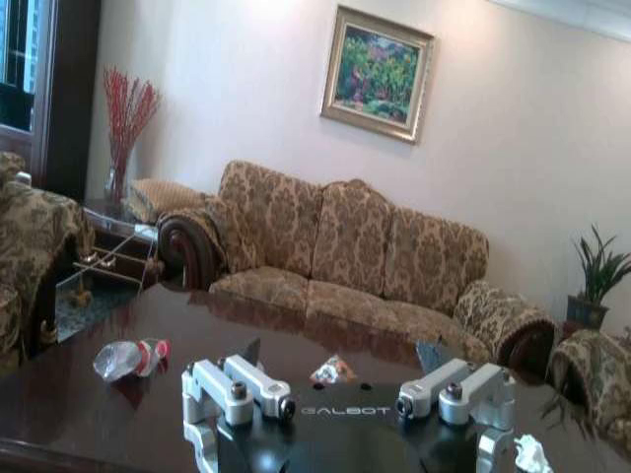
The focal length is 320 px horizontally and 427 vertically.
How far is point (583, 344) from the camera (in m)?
1.611
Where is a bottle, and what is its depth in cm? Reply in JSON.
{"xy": [119, 359], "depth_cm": 68.7}
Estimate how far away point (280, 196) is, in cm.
237.1
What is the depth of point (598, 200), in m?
2.717
